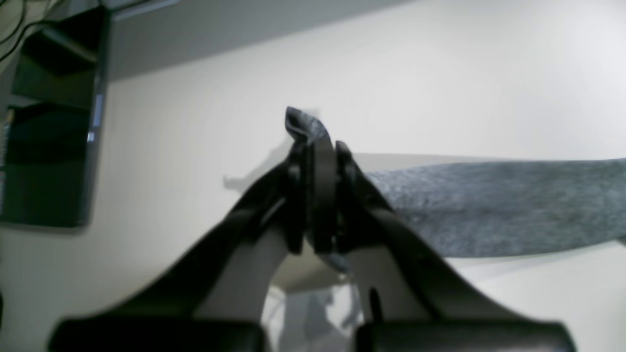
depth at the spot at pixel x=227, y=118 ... 35 cm
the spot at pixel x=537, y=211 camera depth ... 22 cm
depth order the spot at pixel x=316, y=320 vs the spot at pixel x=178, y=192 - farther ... the spot at pixel x=178, y=192
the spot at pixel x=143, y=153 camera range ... 38 cm
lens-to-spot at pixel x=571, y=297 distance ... 22 cm
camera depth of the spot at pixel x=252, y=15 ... 36 cm
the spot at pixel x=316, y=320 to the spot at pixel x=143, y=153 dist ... 33 cm
